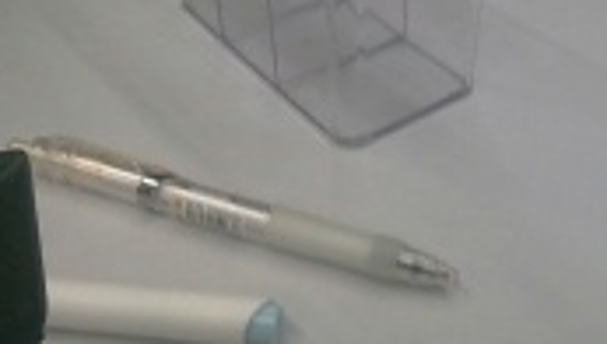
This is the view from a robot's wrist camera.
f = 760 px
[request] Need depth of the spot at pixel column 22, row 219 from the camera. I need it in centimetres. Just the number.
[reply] 7.7
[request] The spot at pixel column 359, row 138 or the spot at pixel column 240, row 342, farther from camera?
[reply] spot at pixel column 359, row 138
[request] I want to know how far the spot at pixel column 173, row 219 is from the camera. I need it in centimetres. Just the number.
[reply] 23.3
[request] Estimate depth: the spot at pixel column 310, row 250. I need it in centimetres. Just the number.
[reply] 21.6
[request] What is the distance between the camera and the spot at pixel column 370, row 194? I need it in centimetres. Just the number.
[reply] 23.6
